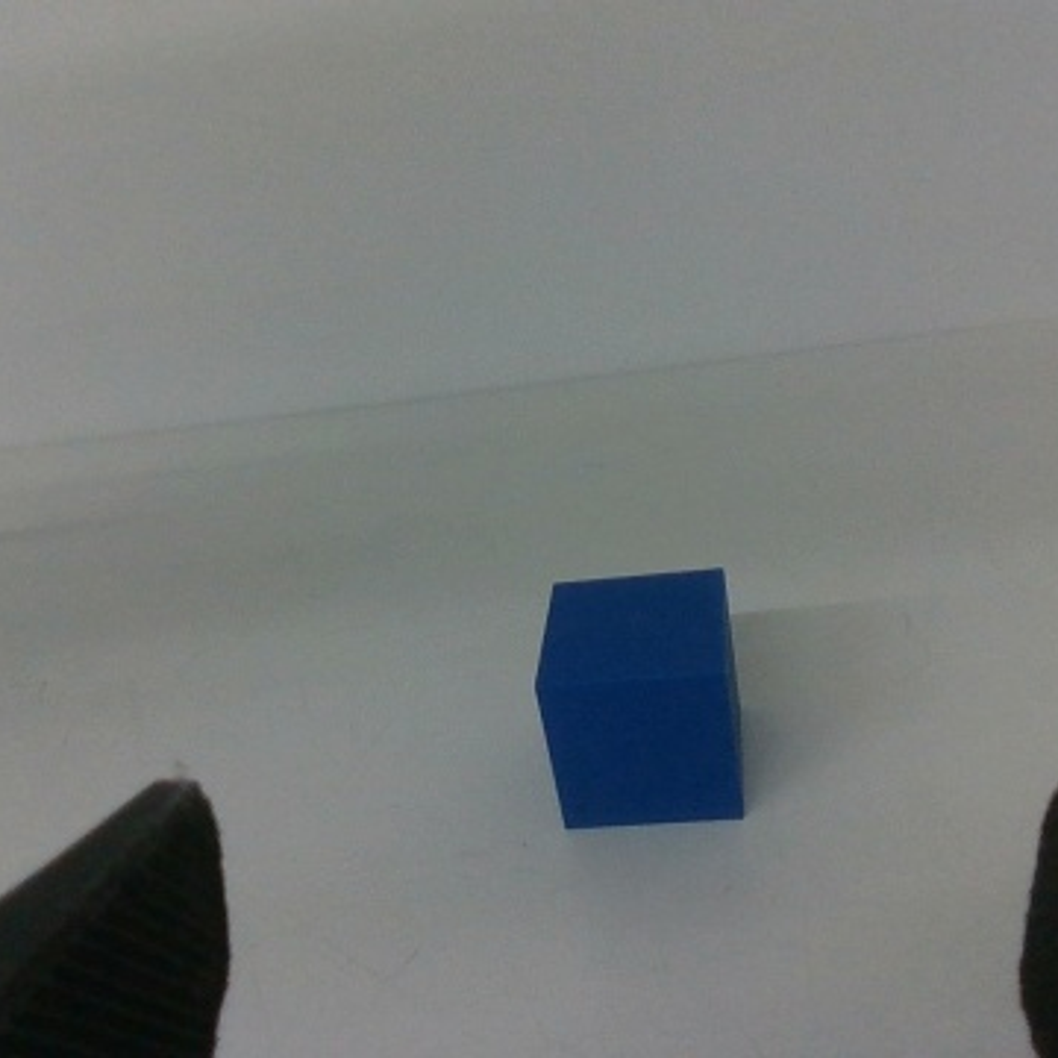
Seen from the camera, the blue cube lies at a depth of 33.0cm.
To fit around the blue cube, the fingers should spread 4.9cm.
